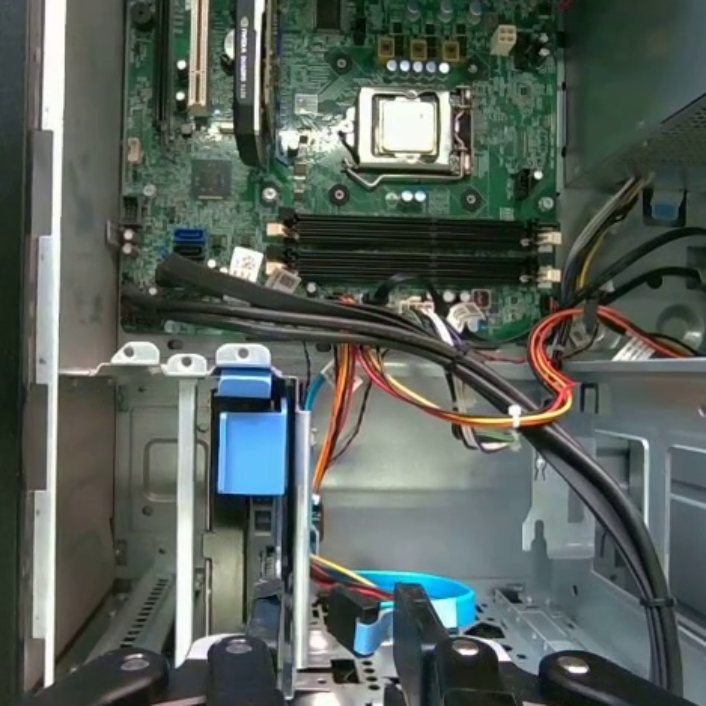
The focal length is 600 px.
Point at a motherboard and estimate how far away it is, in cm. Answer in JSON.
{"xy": [324, 149], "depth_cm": 33.3}
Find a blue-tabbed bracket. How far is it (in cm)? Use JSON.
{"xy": [253, 437], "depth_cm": 19.0}
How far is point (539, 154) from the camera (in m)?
0.339
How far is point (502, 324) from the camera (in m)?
0.336
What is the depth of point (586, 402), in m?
0.303
